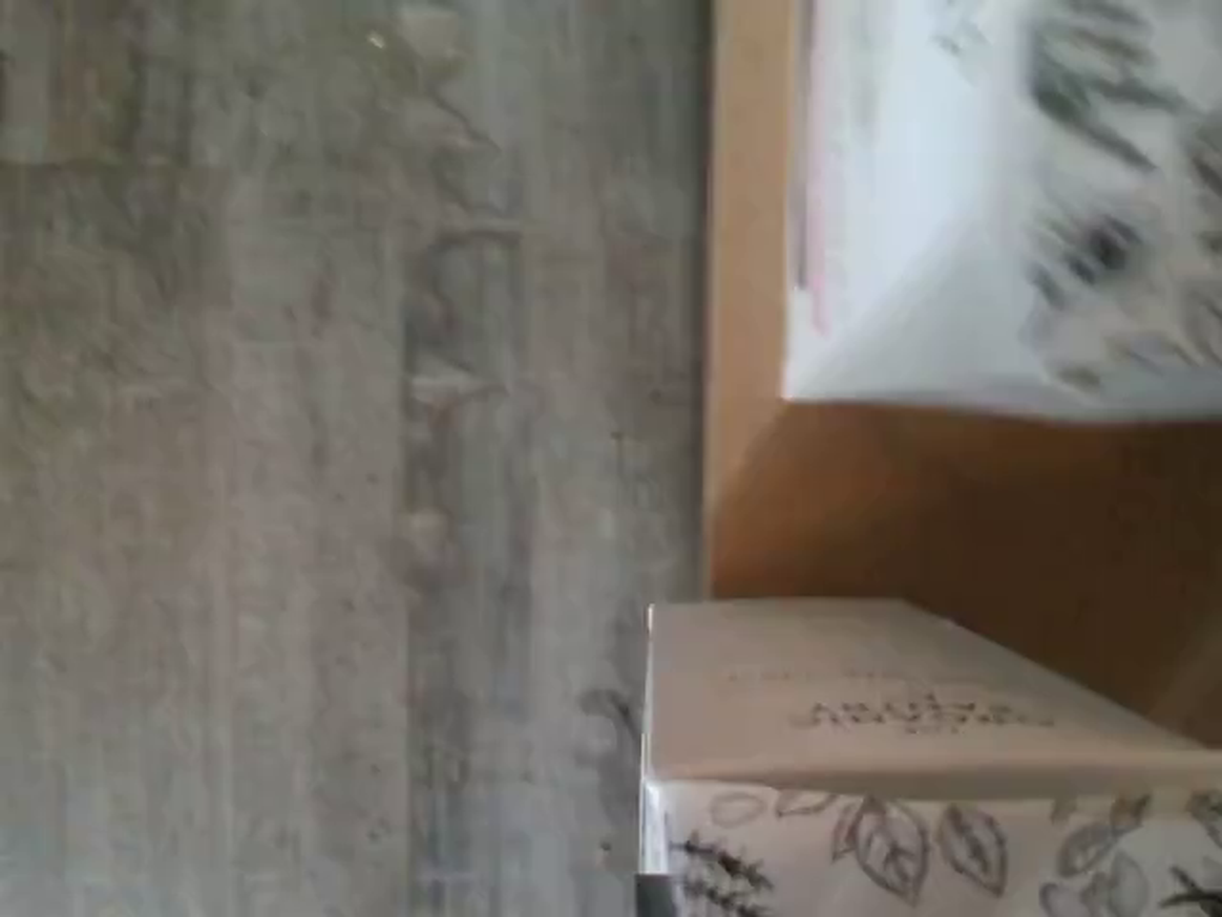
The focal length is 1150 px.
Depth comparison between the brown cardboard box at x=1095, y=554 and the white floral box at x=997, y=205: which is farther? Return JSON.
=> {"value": "brown cardboard box"}
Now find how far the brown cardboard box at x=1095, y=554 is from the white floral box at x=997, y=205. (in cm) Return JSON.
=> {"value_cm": 19.9}
